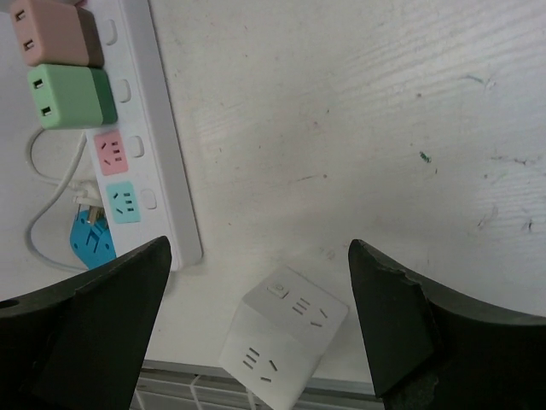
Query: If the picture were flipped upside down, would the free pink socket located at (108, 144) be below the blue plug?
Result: Yes
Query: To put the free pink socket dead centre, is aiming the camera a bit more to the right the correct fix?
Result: No
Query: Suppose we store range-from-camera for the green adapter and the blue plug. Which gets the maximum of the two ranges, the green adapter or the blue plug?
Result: The blue plug
